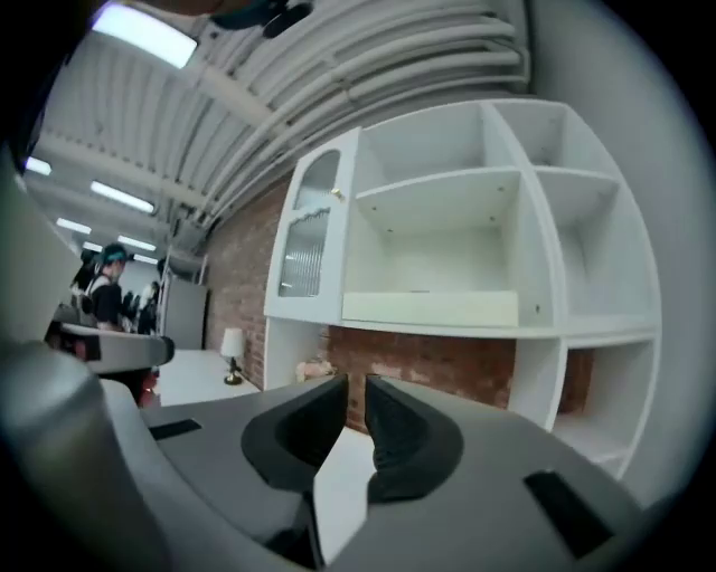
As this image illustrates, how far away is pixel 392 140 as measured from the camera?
0.487 metres

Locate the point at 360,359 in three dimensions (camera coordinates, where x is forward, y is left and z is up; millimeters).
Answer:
(650, -10, -295)

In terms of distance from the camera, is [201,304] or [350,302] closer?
[350,302]

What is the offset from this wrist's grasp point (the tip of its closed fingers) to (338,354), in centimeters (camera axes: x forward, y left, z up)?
(60.2, 8.1, -24.8)

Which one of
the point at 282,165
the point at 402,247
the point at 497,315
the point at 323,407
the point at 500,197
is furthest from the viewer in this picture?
the point at 282,165

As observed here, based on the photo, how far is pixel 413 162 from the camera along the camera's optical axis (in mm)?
568

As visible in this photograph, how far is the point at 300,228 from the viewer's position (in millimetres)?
487

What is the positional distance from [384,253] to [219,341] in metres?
1.922

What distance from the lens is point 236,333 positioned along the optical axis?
109.0 cm

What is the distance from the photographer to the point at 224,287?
5.218 ft

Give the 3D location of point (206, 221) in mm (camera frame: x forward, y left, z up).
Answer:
(2011, 2367, 1008)

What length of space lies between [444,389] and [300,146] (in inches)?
69.59

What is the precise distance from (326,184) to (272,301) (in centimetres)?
39.2

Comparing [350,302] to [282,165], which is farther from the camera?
[282,165]

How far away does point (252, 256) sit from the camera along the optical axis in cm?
133.2

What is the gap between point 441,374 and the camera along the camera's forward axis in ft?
1.608

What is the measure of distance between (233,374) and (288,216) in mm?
1164

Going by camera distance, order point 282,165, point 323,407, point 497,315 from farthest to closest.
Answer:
point 282,165 → point 497,315 → point 323,407

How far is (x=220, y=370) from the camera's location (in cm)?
111.6

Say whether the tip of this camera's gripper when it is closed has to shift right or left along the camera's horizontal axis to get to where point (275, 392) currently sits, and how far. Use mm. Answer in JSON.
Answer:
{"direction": "left", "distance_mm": 36}

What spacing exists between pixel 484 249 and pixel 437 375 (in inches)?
16.95

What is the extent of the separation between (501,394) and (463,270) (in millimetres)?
415

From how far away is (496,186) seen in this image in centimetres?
28.0

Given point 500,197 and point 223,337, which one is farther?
point 223,337

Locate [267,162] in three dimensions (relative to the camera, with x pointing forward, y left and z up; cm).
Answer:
(126.7, 85.0, 116.7)

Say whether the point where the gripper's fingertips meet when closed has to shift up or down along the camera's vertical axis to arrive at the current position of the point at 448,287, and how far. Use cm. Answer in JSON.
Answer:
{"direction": "up", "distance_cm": 4.9}

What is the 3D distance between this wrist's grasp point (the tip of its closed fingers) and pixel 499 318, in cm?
25.8
